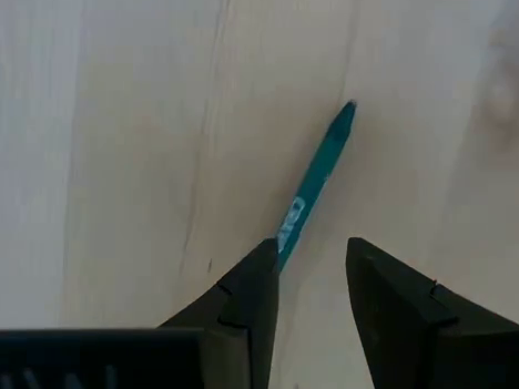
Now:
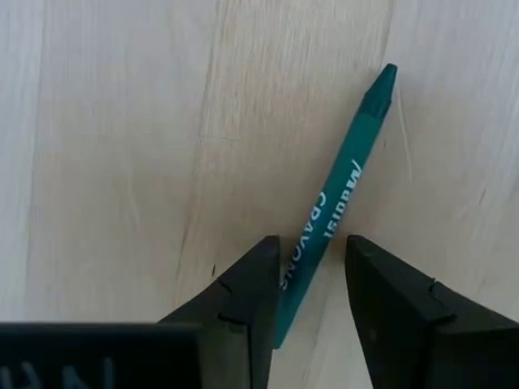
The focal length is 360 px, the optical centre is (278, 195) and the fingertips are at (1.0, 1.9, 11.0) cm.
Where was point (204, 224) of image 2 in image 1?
[202, 227]
